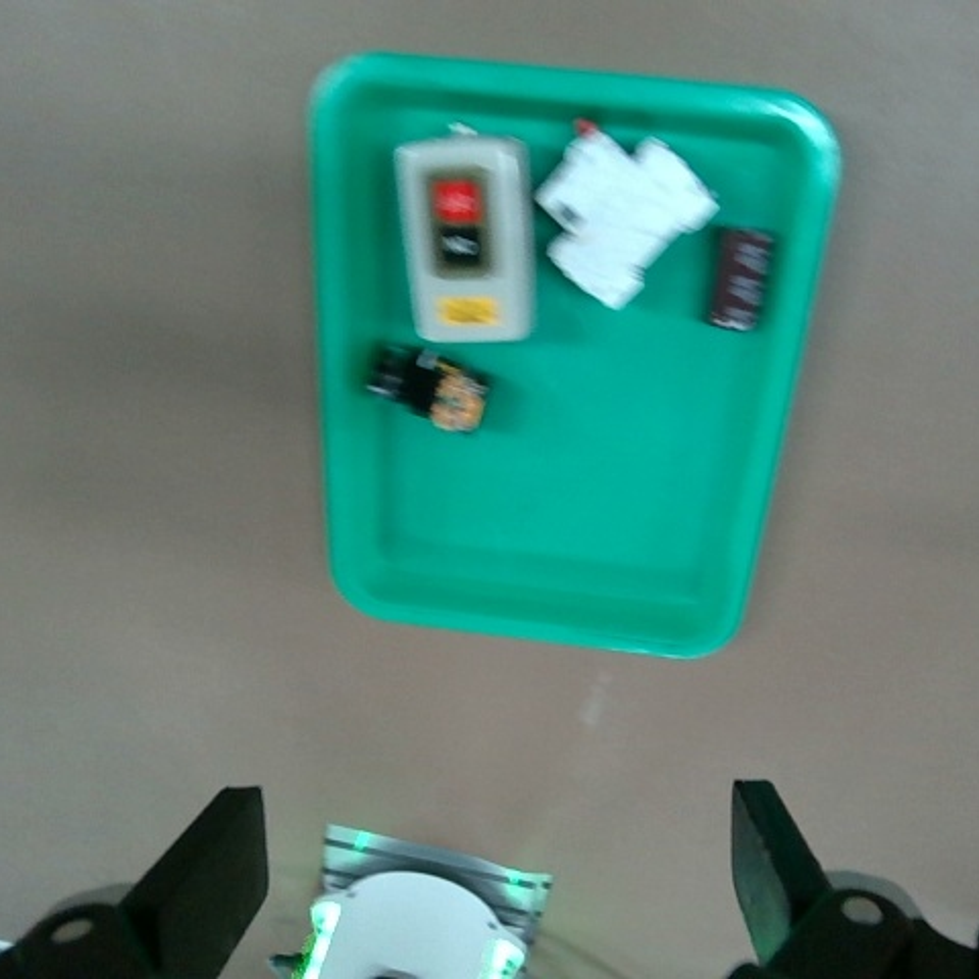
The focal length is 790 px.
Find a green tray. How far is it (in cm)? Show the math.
Position in the image: (594, 519)
Edge pixels: (524, 637), (581, 71)
Apparent size = √((581 − 524)² + (637 − 71)²) = 569 px
Actual size ≈ 32.5 cm
Depth = focal length × actual size ÷ apparent size = 790 × 32.5 ÷ 569 = 45.1 cm
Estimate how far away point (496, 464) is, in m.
0.487
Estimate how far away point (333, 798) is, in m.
0.623
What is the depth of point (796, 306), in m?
0.405
